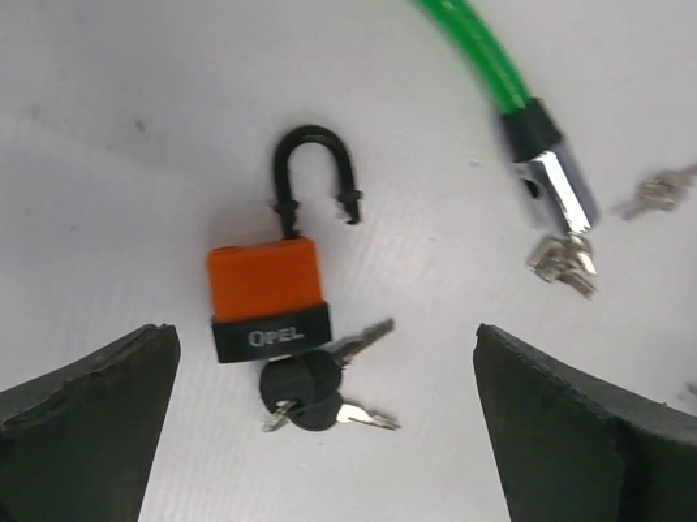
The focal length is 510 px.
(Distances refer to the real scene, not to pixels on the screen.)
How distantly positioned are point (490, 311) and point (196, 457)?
0.486 ft

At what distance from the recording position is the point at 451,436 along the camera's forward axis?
0.822 feet

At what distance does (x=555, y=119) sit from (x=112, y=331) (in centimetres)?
20.5

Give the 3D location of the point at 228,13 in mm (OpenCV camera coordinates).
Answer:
(-43, -89, 182)

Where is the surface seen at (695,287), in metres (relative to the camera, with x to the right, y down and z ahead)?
(0.178, 0.014, 0.269)

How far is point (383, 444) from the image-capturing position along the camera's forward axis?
0.792 ft

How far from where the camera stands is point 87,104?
17.6 centimetres

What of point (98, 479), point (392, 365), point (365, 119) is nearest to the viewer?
point (98, 479)

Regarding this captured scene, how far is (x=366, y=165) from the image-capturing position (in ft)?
0.684

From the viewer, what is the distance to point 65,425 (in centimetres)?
8.5

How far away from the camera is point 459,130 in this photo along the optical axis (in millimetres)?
216

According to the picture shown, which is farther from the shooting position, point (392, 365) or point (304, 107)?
point (392, 365)

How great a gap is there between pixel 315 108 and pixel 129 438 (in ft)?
0.446

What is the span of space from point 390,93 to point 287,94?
0.041m

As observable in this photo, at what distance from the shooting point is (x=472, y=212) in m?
0.226

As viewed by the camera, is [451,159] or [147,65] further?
[451,159]

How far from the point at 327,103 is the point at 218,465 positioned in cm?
16.1

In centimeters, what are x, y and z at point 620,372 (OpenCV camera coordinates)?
(14.1, 5.8, 26.9)

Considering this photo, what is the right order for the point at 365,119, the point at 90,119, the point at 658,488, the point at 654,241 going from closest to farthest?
the point at 658,488
the point at 90,119
the point at 365,119
the point at 654,241

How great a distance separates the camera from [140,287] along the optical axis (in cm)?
19.5

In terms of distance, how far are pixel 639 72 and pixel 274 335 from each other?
196 mm

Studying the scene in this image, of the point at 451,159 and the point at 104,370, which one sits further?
the point at 451,159

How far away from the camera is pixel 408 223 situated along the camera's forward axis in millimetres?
219
